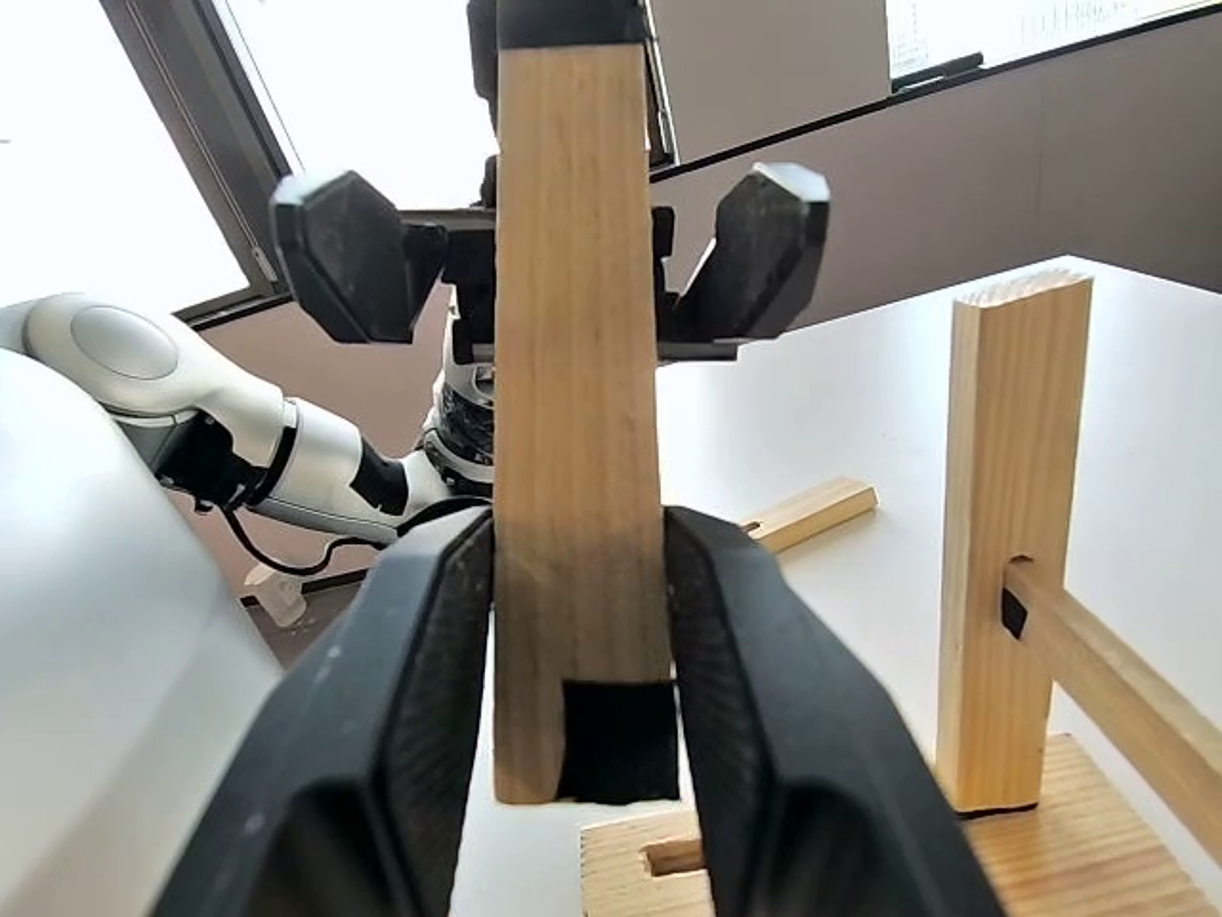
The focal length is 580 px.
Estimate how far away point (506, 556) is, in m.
0.096
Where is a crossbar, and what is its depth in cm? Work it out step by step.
Pixel: (1106, 671)
Edge pixels: (1099, 729), (1160, 674)
Size in the image = √((1160 - 1099)² + (729 - 674)²) = 82 px
Actual size ≈ 2.5 cm
Depth = focal length · actual size / size in the image = 580 · 2.5 / 82 = 17.7 cm
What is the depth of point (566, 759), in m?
0.093
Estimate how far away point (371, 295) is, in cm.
14.0
